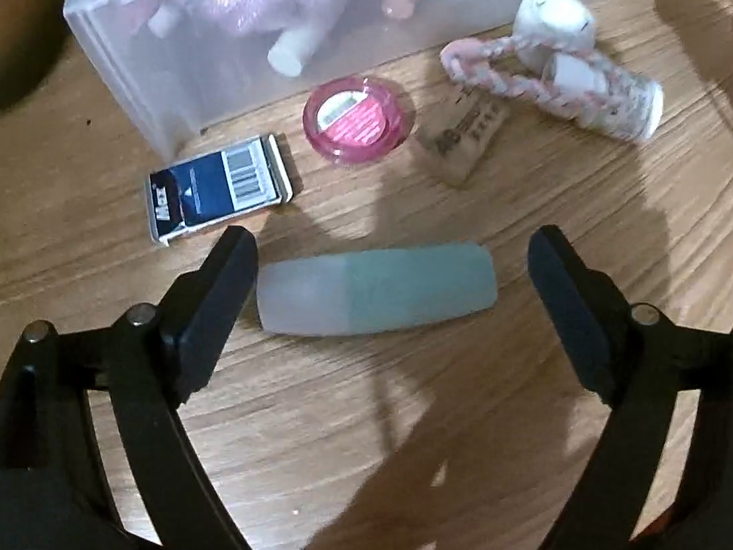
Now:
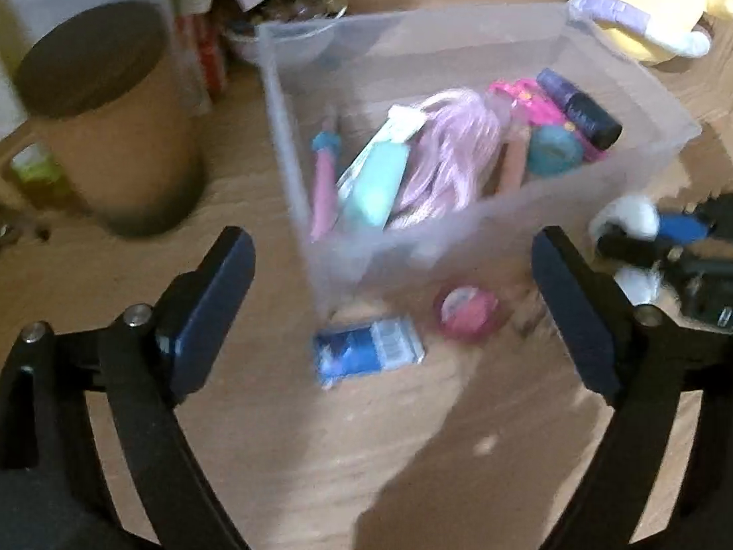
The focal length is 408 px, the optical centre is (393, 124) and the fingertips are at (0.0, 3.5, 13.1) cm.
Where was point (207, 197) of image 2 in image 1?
[65, 53]
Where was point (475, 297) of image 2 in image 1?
[365, 100]
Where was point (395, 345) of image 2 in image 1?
[251, 178]
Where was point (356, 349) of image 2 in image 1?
[200, 189]
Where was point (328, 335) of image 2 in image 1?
[164, 171]
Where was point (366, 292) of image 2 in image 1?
[219, 113]
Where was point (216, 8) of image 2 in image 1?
out of view
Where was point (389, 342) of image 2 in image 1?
[243, 173]
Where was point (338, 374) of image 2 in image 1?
[179, 227]
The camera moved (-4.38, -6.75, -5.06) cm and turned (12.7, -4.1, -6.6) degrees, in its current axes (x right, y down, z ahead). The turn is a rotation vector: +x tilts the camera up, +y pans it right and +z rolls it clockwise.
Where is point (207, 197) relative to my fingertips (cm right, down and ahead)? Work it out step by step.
Same point in image 1: (65, 53)
Lens distortion: too large to triangulate
Estimated depth ≈ 23.9 cm
Right of the camera ≈ -11.9 cm
Down from the camera ≈ 4.6 cm
From the fingertips = (right, down, depth) - fingertips = (-11.9, 4.6, 23.9) - (0.0, 3.5, 13.1) = (-11.9, 1.1, 10.8) cm
If I closed now, would that point be between the fingertips? no
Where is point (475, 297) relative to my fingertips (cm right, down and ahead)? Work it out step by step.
Same point in image 1: (365, 100)
Lens distortion: too large to triangulate
Estimated depth ≈ 20.0 cm
Right of the camera ≈ 4.4 cm
Down from the camera ≈ 9.2 cm
From the fingertips = (right, down, depth) - fingertips = (4.4, 9.2, 20.0) - (0.0, 3.5, 13.1) = (4.4, 5.7, 6.9) cm
If I closed now, would that point be between the fingertips? no
